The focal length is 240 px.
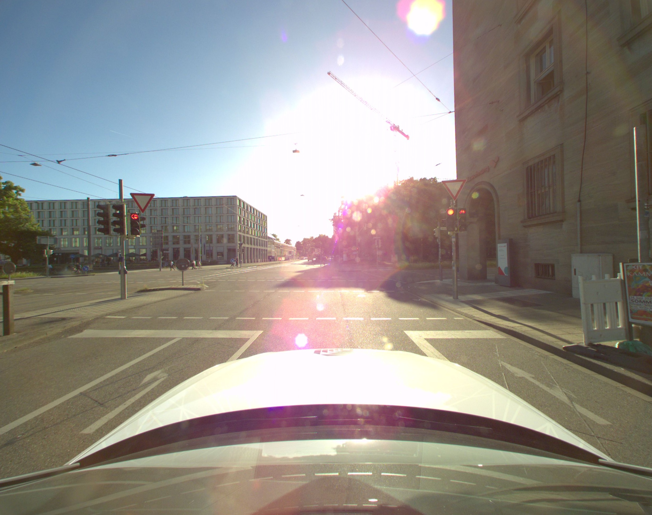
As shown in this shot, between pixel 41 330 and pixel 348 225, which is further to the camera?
pixel 348 225

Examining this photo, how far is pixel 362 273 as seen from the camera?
2169 cm

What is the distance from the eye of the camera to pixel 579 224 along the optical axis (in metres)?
7.36

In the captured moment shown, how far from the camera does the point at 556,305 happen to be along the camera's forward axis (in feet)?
21.5

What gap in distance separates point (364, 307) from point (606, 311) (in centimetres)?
512

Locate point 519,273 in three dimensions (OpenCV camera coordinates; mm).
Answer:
(7592, 679, 9829)

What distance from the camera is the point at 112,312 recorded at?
23.3 feet

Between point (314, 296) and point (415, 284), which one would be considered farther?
point (415, 284)

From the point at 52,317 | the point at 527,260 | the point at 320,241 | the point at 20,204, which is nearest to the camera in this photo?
the point at 52,317

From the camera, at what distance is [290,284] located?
45.8ft

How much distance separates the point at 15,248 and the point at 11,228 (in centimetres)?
383

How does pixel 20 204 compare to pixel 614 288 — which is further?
pixel 20 204

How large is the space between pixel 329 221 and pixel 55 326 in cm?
4823

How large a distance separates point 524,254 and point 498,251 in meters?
1.01

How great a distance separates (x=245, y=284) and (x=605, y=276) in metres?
14.3

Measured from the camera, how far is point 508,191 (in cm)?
1027

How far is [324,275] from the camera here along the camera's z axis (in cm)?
2009

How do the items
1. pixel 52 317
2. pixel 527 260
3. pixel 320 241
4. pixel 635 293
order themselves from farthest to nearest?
pixel 320 241 > pixel 527 260 > pixel 52 317 > pixel 635 293

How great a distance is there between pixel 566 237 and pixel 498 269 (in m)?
3.02

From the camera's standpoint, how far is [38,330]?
4.99m

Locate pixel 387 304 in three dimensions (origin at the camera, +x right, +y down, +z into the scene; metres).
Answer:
(1.88, 1.58, 8.05)

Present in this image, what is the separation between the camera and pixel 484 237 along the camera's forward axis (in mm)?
13730

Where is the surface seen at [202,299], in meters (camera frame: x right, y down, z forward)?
(-4.78, 1.62, 9.12)
